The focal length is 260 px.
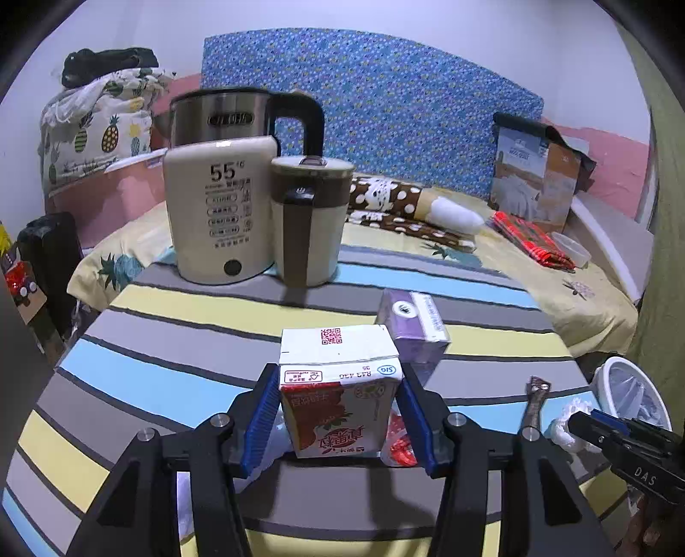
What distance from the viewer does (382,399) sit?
10.8 cm

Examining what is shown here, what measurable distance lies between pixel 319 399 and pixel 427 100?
1453 mm

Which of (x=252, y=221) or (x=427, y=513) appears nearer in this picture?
(x=427, y=513)

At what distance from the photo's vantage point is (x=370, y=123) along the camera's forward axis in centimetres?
108.6

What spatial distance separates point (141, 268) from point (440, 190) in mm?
1371

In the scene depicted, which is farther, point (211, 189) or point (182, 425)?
point (211, 189)

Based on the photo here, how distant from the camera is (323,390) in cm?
9.8

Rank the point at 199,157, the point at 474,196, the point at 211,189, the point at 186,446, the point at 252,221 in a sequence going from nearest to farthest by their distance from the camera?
the point at 186,446
the point at 199,157
the point at 211,189
the point at 252,221
the point at 474,196

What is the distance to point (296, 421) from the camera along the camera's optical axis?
10.9 cm

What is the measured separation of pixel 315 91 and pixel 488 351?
1325 mm

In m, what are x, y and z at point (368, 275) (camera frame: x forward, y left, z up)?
(0.332, -0.037, 0.032)

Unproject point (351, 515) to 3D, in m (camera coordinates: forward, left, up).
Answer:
(0.115, -0.007, -0.124)

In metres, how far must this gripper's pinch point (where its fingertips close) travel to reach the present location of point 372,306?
0.157

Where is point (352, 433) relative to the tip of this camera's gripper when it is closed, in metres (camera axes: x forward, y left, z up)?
(-0.011, -0.006, -0.031)

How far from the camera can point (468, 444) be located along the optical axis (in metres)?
0.061

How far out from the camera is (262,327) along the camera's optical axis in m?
0.235

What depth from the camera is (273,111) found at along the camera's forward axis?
9.33 inches

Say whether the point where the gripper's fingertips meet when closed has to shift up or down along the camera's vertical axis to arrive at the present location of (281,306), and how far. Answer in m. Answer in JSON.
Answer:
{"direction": "up", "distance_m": 0.028}

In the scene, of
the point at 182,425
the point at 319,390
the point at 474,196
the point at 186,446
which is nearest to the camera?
the point at 186,446

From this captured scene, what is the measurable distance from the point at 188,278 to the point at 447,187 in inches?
55.11

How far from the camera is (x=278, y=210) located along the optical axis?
0.800 feet

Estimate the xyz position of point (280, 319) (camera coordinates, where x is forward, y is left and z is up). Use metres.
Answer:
(0.248, 0.057, -0.018)

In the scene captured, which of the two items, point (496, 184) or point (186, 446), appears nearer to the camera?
point (186, 446)

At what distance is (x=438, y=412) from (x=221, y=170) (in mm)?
255

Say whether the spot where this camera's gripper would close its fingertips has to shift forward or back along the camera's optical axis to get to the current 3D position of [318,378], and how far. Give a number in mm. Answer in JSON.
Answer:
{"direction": "back", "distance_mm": 33}

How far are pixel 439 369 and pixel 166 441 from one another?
21.2 cm

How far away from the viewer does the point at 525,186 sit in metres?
0.936
